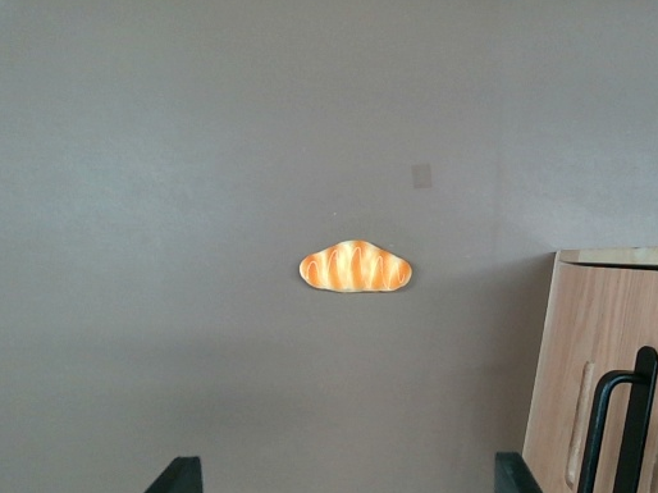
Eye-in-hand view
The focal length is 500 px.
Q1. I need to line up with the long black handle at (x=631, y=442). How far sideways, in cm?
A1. 19.8 cm to the right.

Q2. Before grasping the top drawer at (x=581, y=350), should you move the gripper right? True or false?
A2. True.

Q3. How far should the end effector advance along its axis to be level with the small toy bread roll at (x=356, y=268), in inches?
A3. 17.1 in.

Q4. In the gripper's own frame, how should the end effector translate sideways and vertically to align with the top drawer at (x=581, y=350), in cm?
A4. 21.3 cm to the right, then 7.2 cm down.

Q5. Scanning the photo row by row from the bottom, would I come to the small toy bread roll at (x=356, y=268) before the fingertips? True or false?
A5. False.

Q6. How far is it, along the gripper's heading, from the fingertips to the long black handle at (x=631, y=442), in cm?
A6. 18.8 cm.

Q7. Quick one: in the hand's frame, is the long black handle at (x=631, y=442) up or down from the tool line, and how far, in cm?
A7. 10.1 cm down.

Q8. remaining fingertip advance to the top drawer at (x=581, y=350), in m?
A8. 0.323 m.

